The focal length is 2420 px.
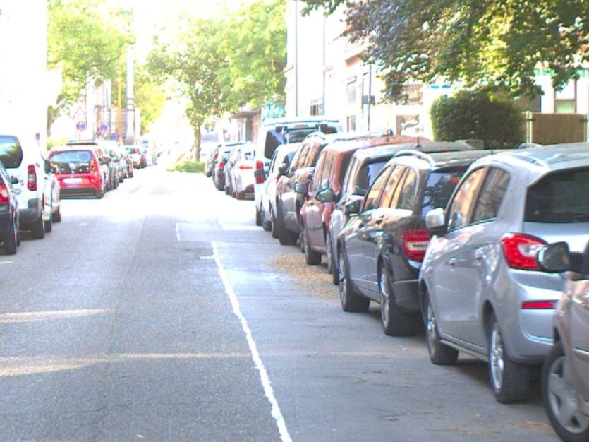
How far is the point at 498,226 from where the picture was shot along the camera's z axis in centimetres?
1492

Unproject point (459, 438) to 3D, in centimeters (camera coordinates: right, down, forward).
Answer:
(85, 111, 1253)

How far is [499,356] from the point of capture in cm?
1493

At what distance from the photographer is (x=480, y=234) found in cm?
1542

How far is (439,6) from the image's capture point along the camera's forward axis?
44244 millimetres

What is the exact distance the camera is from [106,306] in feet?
72.2

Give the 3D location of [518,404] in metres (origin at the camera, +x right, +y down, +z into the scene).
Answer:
(1.30, 1.06, 14.17)

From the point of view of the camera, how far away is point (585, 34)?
119 feet

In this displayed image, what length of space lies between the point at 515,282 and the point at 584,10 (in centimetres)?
2321

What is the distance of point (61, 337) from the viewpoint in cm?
1856

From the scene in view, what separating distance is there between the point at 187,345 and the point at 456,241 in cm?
270

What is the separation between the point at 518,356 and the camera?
14.3 m

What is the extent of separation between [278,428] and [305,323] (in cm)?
744

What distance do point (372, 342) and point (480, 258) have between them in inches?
132

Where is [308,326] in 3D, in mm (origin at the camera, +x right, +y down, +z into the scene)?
(113, 856, 19818)

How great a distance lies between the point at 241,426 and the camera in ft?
42.2
